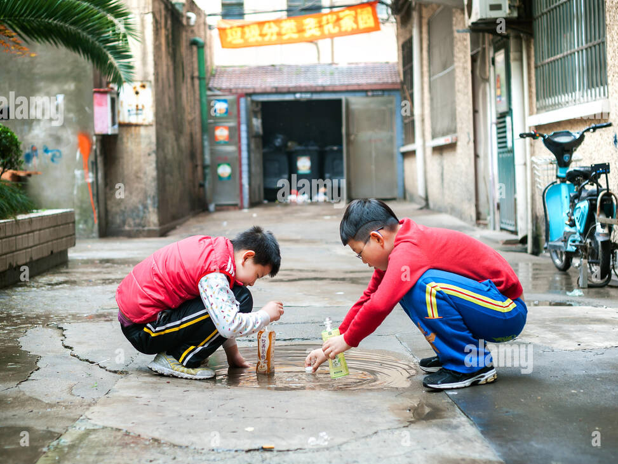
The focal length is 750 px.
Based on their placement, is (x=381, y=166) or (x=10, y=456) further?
(x=381, y=166)

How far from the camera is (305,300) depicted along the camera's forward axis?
18.3ft

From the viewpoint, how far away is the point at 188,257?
3353 mm

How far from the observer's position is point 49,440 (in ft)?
8.46

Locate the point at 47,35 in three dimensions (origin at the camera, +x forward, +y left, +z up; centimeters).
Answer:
(625, 218, 164)

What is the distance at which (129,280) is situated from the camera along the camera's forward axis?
354cm

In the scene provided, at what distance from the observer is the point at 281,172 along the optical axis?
859 inches

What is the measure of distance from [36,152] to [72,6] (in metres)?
5.57

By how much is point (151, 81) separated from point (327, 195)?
9460 mm

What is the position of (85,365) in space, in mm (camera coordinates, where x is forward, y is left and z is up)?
(3755, 1113, -665)

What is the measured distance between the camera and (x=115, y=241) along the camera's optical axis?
36.2 ft

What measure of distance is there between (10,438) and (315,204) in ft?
49.8

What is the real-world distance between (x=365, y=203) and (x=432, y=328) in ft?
1.95

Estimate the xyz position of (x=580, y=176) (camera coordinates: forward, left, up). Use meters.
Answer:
(6.00, -2.17, 0.44)

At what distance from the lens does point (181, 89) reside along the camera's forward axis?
564 inches

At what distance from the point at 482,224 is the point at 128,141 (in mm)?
5568

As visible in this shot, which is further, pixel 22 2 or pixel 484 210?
pixel 484 210

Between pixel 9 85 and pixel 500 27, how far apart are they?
715 cm

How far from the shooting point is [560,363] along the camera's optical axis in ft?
11.6

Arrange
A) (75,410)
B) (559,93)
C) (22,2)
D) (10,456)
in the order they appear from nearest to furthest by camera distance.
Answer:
(10,456) < (75,410) < (22,2) < (559,93)

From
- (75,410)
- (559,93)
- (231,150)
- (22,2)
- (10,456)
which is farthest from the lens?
(231,150)

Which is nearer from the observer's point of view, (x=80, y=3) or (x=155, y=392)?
(x=155, y=392)

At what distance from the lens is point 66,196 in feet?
37.0
